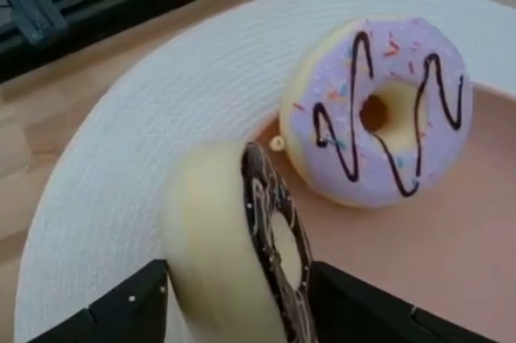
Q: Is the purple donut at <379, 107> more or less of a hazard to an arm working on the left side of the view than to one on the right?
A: Less.
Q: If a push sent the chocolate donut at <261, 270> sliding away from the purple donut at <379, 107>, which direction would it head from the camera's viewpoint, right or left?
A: Left.
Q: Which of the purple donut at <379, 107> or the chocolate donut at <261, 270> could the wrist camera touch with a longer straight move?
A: The purple donut.
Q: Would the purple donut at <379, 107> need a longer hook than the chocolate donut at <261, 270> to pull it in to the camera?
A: Yes.
